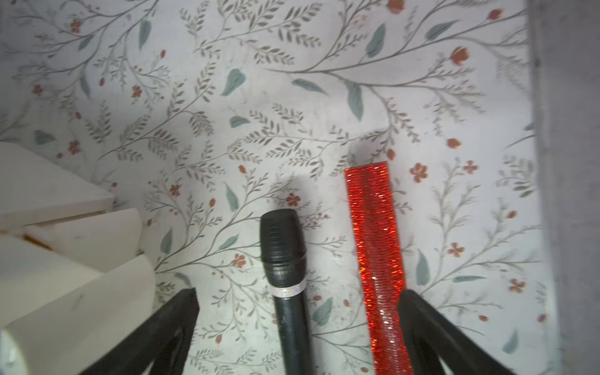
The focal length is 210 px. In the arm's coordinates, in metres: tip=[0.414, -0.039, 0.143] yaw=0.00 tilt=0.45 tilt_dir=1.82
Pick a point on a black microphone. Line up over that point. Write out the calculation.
Black microphone: at (282, 247)
Where the gripper would land: (313, 230)
Gap right in the picture ≈ -0.026 m
Gap up in the picture ≈ -0.005 m
Picture right, in the arm's axes = (cos(yaw), sin(yaw)) = (cos(0.00), sin(0.00)) = (1.000, 0.000)
Picture up, in the arm's axes = (-sin(yaw), cos(yaw)) = (0.000, 1.000)
Move = gap right × picture right + gap up × picture up = -0.026 × (1.000, 0.000) + (-0.005) × (0.000, 1.000) = (-0.026, -0.005) m
New position = tip + move = (0.414, -0.039) + (-0.026, -0.005) = (0.388, -0.044) m
Length of the move = √((-0.026)² + (-0.005)²) = 0.026 m
Already lined up (within 0.02 m)? 0.026 ≥ 0.02, so no
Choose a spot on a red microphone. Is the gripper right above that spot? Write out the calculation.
Red microphone: at (373, 227)
Where the gripper would land: (313, 230)
Gap right in the picture ≈ 0.055 m
Gap up in the picture ≈ 0.013 m
Picture right, in the arm's axes = (cos(yaw), sin(yaw)) = (cos(0.00), sin(0.00)) = (1.000, 0.000)
Picture up, in the arm's axes = (-sin(yaw), cos(yaw)) = (0.000, 1.000)
Move = gap right × picture right + gap up × picture up = 0.055 × (1.000, 0.000) + 0.013 × (0.000, 1.000) = (0.055, 0.013) m
New position = tip + move = (0.414, -0.039) + (0.055, 0.013) = (0.469, -0.026) m
Length of the move = √(0.055² + 0.013²) = 0.057 m
Lined up (within 0.02 m)? 0.057 ≥ 0.02, so no
